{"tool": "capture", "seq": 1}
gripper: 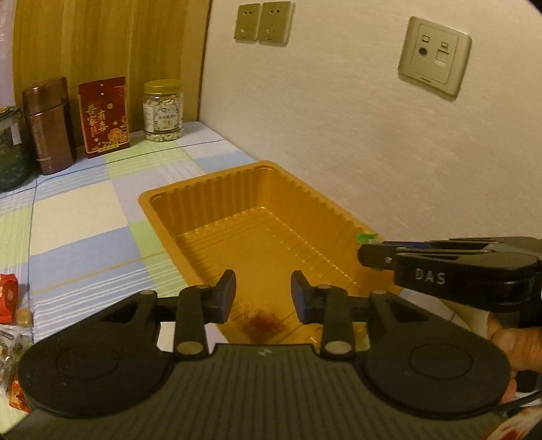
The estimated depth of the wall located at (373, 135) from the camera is 0.314 metres.
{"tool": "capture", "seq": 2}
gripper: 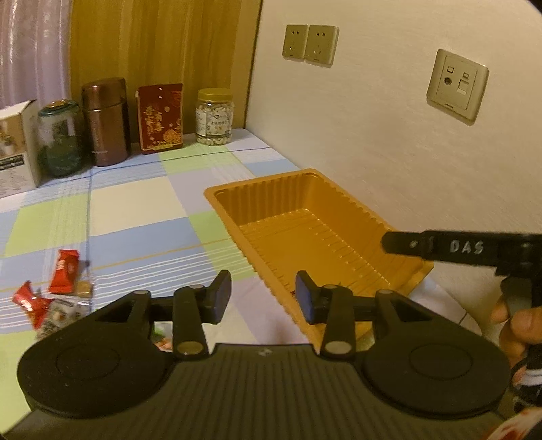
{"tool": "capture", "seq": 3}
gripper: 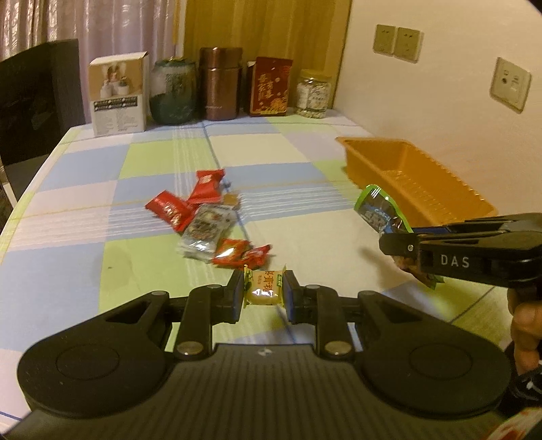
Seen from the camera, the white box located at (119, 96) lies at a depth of 0.451 metres.
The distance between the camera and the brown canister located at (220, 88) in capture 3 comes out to 0.559 metres.
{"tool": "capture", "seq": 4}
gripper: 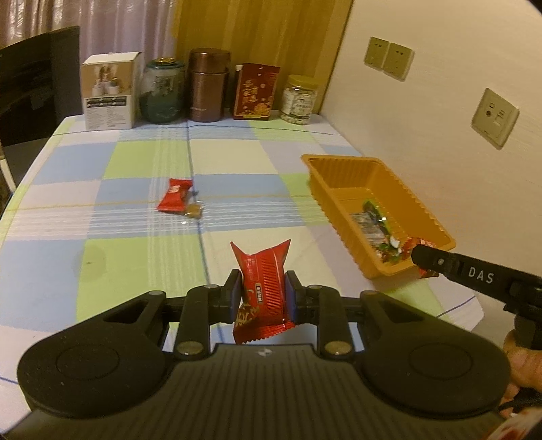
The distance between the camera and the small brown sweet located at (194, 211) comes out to 0.380 metres.
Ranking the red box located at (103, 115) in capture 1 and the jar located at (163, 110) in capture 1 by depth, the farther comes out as the jar.
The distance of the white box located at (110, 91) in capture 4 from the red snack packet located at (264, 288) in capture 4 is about 0.583 metres.
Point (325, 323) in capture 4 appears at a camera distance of 0.074 metres.
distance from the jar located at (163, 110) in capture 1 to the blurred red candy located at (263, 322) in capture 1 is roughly 0.479 metres
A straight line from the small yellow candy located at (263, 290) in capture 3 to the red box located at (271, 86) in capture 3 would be 0.597 metres long.
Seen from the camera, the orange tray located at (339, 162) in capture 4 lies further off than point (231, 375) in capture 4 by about 0.429 metres.
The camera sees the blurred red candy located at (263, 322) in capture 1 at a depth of 0.244 metres.
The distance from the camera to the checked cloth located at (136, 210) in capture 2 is 0.392 metres.
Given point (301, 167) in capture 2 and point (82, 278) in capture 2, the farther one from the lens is point (301, 167) in capture 2.
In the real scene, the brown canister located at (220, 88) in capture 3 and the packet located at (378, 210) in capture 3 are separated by 0.508 metres, point to point.
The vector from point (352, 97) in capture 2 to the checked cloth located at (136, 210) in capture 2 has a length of 0.431 metres.
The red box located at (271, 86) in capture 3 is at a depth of 0.603 metres.
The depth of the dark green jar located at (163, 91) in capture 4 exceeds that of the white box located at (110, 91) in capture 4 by 0.071 metres.
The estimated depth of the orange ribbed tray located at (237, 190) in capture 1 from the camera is 0.361 metres.
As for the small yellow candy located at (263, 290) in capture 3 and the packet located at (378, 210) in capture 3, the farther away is the packet.
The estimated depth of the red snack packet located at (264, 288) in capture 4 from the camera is 0.139 metres.
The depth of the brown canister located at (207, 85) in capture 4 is 0.570 metres.
